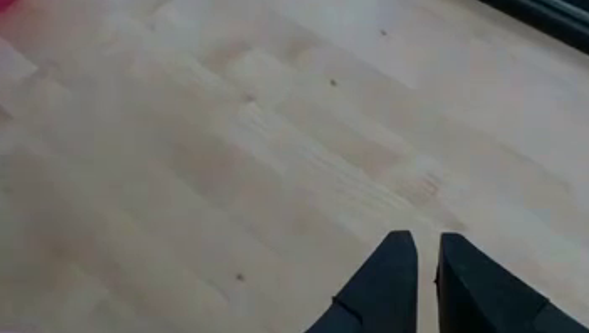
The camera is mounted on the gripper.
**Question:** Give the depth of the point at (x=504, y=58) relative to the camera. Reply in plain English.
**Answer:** The point at (x=504, y=58) has a depth from the camera of 18 inches.

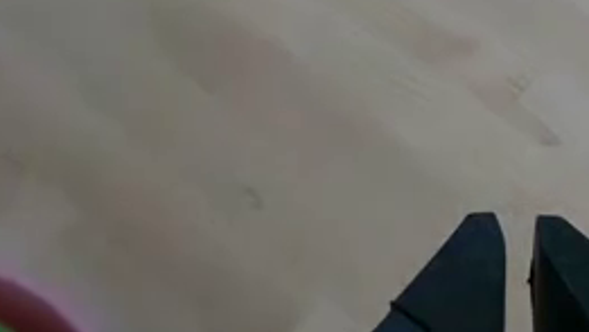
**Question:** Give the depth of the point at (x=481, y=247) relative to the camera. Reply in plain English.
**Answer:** The point at (x=481, y=247) has a depth from the camera of 4 inches.

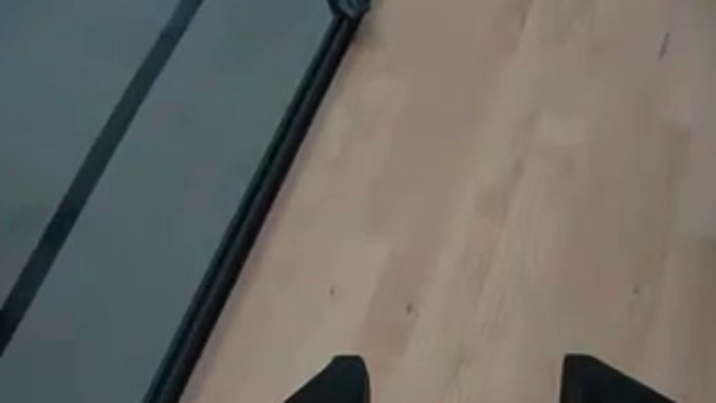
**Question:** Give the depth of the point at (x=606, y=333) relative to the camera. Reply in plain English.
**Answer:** The point at (x=606, y=333) has a depth from the camera of 21 inches.

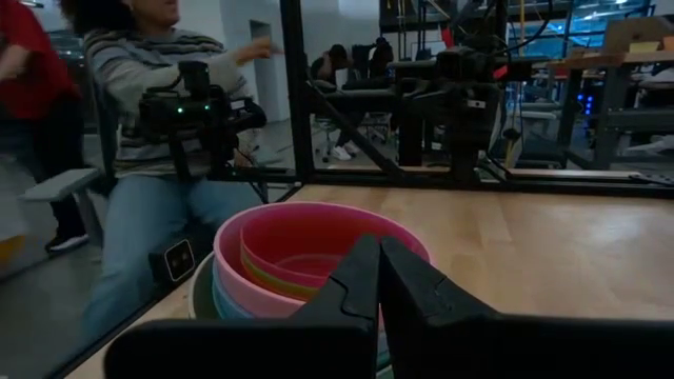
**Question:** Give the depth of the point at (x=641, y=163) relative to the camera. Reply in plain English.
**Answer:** The point at (x=641, y=163) has a depth from the camera of 80 inches.

